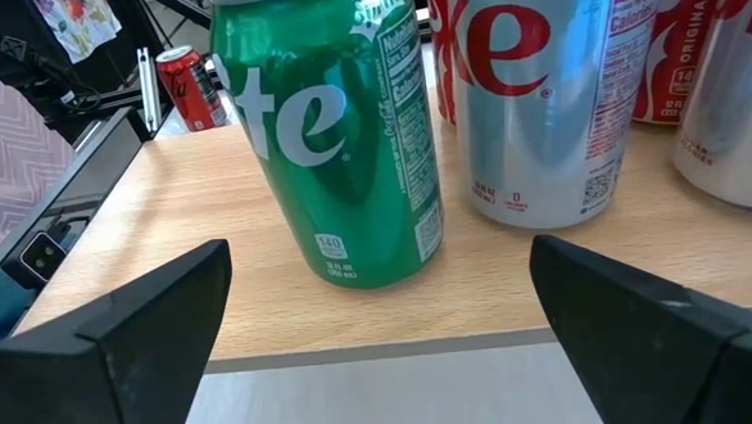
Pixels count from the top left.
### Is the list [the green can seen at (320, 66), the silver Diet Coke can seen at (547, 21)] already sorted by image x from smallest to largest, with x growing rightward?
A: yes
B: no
A

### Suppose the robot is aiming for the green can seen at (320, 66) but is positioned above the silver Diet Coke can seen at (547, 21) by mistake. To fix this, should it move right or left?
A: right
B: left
B

